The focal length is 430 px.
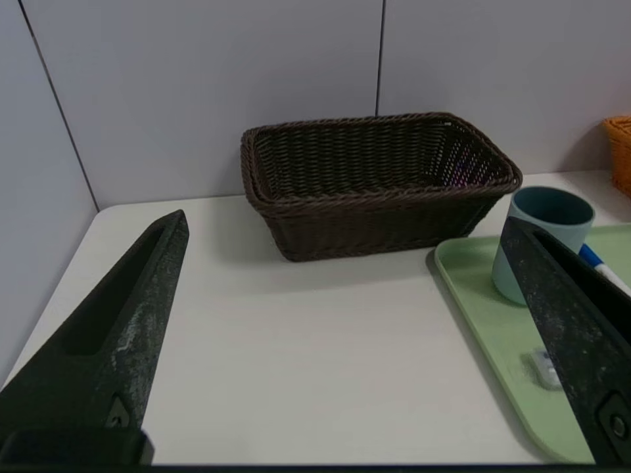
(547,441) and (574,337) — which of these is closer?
(574,337)

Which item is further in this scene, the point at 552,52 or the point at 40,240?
the point at 552,52

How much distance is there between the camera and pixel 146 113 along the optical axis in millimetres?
533

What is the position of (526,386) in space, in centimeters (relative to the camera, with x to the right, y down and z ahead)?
(17.6, 12.6, 35.3)

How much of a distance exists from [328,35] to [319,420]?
1.381 ft

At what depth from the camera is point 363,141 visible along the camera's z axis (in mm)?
573

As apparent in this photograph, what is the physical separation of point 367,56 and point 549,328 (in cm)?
49.1

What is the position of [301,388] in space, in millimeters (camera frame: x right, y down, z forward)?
(-12, 129, 359)

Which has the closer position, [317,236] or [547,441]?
[547,441]

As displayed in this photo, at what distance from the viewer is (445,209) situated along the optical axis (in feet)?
1.49

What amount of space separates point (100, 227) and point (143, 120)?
0.508 feet

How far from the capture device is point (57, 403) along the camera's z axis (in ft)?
0.21

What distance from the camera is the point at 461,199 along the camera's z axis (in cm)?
43.5

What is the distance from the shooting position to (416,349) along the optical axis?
1.280ft

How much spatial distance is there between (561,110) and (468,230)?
0.26m

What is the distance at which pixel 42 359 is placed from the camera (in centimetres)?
7.0

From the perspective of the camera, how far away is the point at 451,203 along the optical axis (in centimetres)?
43.9
